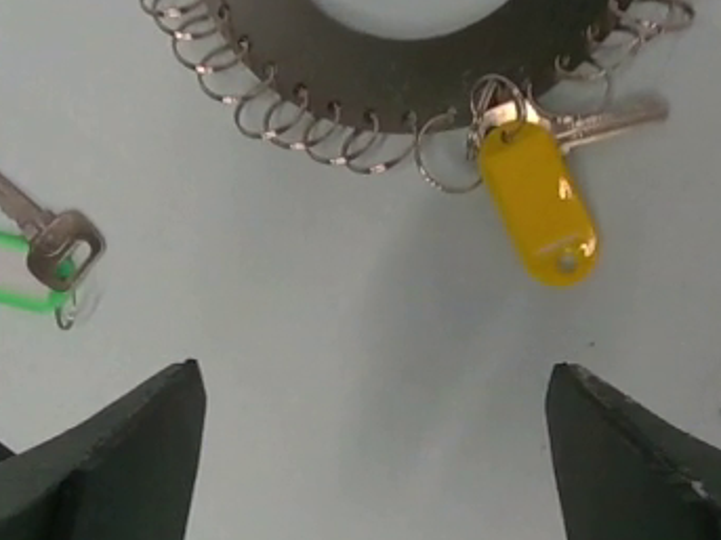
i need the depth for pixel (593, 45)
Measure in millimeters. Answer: approx. 229mm
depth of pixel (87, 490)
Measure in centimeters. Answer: approx. 9.2cm
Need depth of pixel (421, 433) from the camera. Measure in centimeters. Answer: approx. 24.8cm
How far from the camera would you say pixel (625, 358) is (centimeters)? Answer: approx. 23.3cm
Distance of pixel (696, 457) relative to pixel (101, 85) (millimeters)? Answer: approx. 224mm
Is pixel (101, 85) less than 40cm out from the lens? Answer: yes
